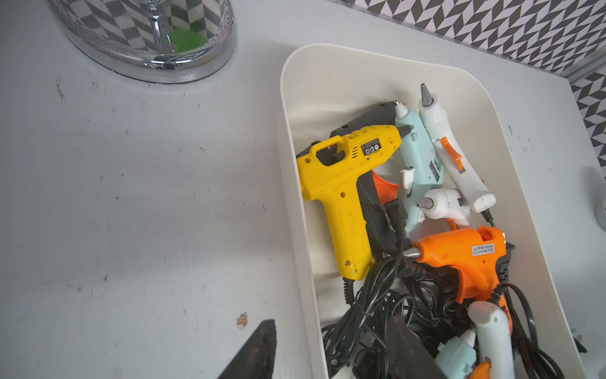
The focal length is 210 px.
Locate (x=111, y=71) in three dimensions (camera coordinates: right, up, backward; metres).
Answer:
(-0.185, 0.107, -0.196)

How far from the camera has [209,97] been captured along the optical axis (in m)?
0.220

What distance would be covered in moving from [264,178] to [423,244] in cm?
17.0

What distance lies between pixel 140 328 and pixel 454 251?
277 mm

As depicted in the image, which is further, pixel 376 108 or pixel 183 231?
pixel 376 108

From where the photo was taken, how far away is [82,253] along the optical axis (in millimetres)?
158

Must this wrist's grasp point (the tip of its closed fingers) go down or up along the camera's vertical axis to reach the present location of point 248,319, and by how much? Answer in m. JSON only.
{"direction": "down", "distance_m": 0.051}

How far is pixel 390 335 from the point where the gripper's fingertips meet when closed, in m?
0.033

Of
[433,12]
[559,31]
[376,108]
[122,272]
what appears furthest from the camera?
[559,31]

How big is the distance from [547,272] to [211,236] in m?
0.336

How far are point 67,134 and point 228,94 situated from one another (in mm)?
135

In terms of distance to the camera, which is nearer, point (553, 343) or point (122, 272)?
point (122, 272)

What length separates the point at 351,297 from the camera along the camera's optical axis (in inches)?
7.58

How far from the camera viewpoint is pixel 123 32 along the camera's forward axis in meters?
0.190

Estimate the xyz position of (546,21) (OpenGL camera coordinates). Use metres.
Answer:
(0.487, 0.338, -0.439)

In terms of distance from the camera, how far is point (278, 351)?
186 mm

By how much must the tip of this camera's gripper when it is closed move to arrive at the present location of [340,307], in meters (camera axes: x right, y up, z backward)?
(0.029, -0.055, -0.117)

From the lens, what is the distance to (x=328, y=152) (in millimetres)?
198

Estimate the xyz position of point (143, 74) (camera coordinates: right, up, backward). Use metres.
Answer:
(-0.158, 0.106, -0.199)

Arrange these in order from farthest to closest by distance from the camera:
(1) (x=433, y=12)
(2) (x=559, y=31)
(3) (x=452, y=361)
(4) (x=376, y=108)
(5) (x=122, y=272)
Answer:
(2) (x=559, y=31) → (1) (x=433, y=12) → (4) (x=376, y=108) → (3) (x=452, y=361) → (5) (x=122, y=272)

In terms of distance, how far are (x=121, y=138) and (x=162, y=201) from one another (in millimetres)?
63

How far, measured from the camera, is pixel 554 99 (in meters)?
0.511

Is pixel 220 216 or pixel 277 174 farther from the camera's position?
pixel 277 174

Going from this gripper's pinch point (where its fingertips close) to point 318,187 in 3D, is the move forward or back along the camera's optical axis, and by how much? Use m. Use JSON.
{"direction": "forward", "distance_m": 0.091}

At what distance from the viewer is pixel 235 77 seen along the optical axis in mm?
236

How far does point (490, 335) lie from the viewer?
0.194 m

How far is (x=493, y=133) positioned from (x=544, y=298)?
176 mm
